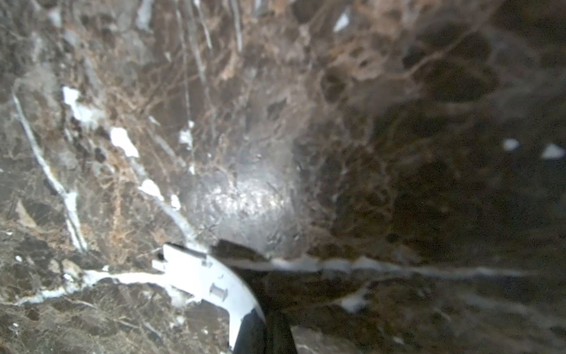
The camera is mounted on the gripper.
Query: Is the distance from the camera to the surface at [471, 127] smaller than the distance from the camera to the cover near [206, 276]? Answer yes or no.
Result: Yes
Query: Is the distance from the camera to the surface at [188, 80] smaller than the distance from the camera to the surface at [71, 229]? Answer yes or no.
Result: Yes
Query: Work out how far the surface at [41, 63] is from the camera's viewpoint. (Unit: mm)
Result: 91 mm
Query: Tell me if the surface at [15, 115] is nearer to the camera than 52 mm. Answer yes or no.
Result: No
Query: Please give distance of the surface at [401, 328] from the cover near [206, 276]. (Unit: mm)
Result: 71 mm
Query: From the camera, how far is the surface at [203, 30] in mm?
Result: 73 mm
